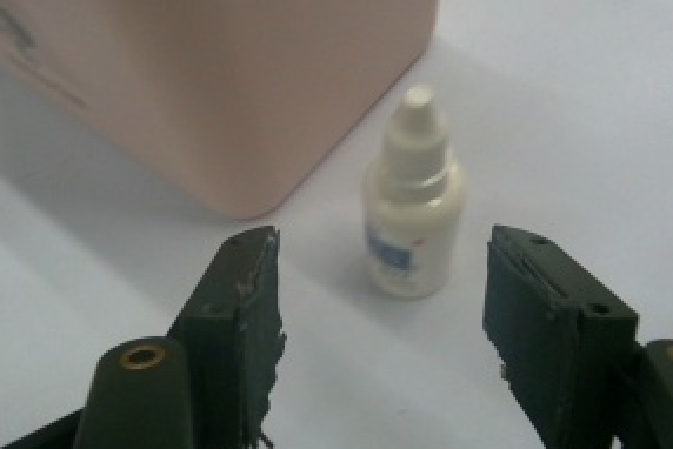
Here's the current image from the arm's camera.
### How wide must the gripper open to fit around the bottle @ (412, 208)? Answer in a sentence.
My estimate is 29 millimeters.

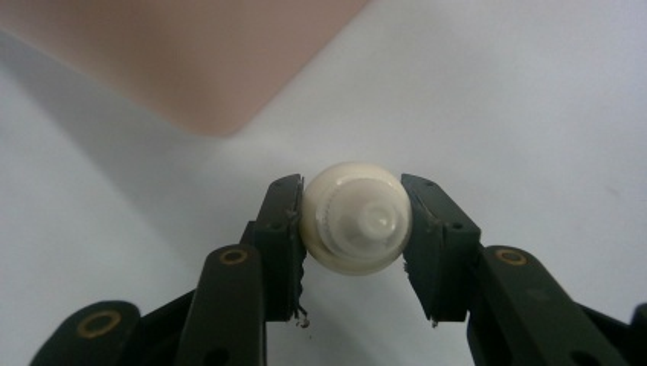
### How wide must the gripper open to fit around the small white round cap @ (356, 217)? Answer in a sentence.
My estimate is 28 millimeters.

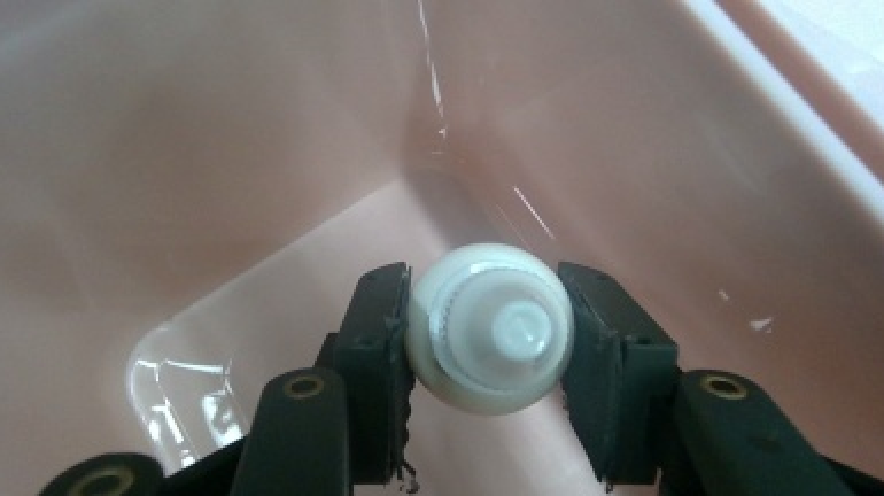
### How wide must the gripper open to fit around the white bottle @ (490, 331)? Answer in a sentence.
My estimate is 28 millimeters.

